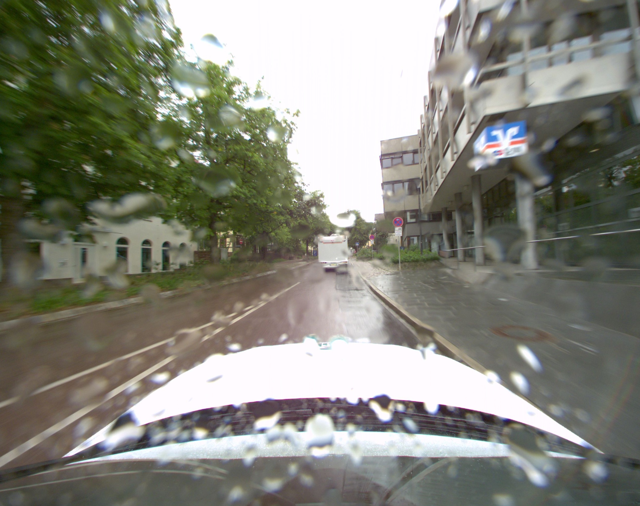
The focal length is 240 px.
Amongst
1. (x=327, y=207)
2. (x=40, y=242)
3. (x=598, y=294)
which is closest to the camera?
(x=598, y=294)

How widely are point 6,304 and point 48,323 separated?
186 centimetres

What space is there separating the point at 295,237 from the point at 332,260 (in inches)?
889

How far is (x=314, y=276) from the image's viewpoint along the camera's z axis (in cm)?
1415

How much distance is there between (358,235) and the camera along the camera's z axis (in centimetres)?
5808

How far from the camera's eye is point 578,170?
28.2 ft

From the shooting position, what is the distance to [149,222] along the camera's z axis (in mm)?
17790

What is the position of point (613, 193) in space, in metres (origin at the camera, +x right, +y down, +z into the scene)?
(8.57, -1.70, 7.11)

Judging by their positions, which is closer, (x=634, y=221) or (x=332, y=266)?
(x=634, y=221)

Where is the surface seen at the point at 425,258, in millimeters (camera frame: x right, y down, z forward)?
(6037, 380, 14269)

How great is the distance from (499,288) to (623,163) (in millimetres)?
5316

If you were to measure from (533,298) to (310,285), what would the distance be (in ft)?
24.2

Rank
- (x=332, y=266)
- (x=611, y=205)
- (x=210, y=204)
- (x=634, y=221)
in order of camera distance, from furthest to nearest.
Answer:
(x=332, y=266) → (x=210, y=204) → (x=611, y=205) → (x=634, y=221)

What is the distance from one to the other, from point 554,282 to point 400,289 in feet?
12.4

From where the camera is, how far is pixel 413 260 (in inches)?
576

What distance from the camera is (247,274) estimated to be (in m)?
15.0

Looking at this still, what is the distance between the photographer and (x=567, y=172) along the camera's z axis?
916 centimetres

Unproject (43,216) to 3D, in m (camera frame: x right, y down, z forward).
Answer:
(-9.52, -1.19, 8.12)

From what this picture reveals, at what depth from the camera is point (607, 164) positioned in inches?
293

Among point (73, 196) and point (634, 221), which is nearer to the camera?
point (634, 221)

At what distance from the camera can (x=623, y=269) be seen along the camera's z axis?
22.7 feet

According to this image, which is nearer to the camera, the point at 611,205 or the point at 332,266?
the point at 611,205

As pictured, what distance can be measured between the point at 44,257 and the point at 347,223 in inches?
2034
